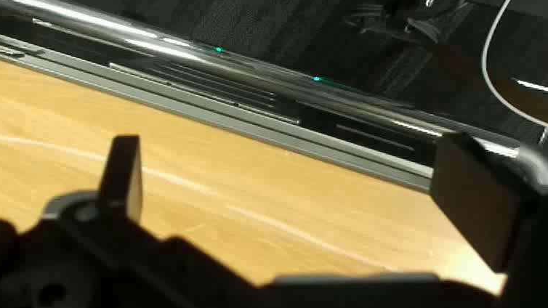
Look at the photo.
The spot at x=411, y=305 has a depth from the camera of 9 centimeters.
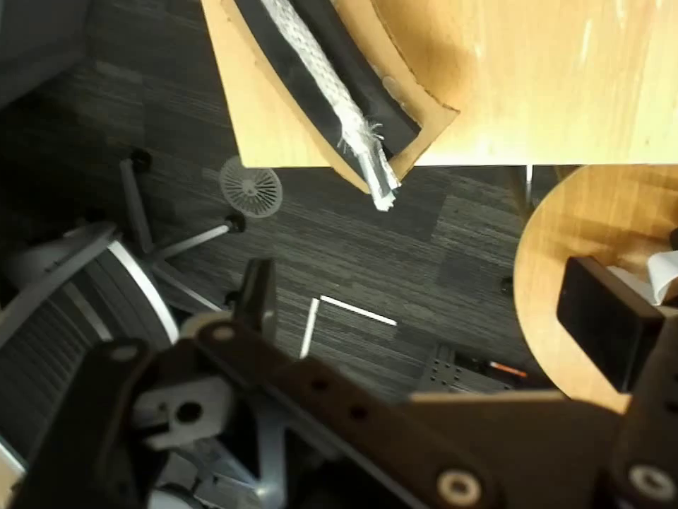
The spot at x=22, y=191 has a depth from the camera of 191 centimeters.
